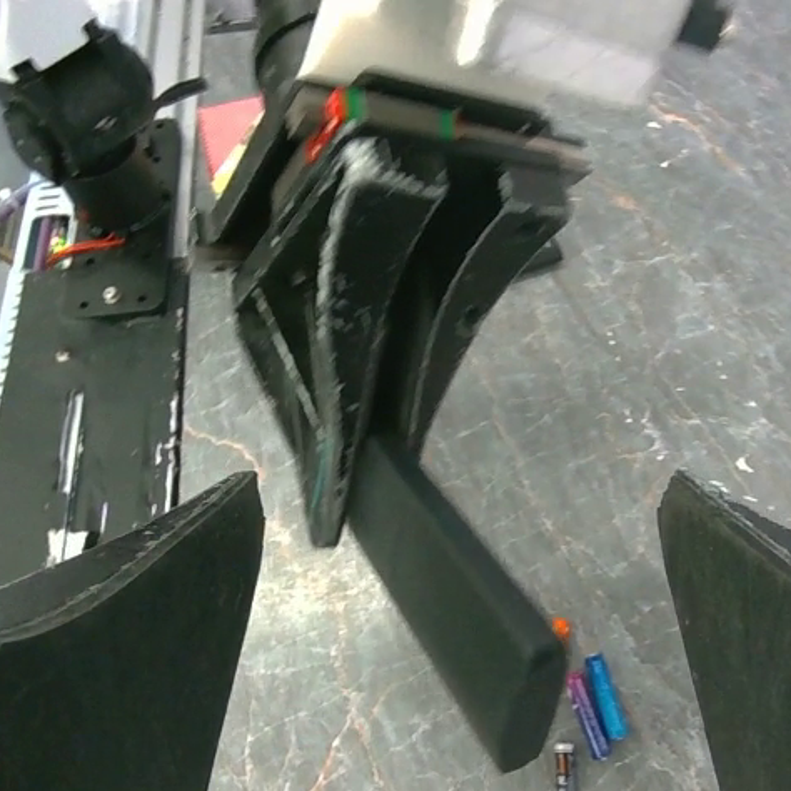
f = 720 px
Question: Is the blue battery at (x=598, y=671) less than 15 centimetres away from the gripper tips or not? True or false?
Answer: False

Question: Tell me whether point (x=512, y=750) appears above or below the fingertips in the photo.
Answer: Below

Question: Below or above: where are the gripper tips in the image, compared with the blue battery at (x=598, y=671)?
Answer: Above

